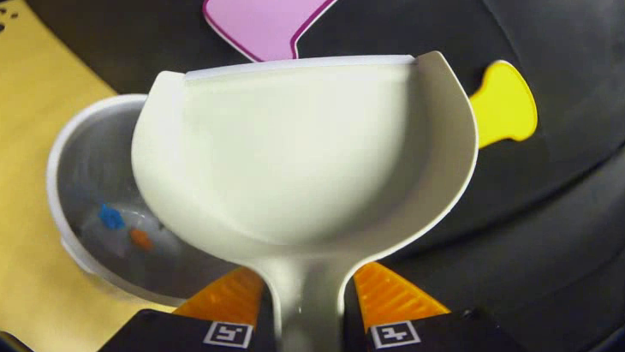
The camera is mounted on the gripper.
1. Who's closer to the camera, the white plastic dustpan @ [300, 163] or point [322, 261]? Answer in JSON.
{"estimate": "point [322, 261]"}
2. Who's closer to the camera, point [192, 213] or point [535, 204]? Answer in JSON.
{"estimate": "point [192, 213]"}
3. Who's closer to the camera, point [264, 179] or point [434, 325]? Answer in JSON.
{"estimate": "point [434, 325]"}
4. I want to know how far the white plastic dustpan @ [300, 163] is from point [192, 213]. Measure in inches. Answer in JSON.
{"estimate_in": 2.9}
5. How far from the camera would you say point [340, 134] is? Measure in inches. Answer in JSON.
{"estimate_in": 6.7}
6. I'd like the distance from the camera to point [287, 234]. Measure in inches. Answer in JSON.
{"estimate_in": 6.3}
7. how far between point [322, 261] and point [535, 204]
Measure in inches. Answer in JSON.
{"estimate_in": 23.1}
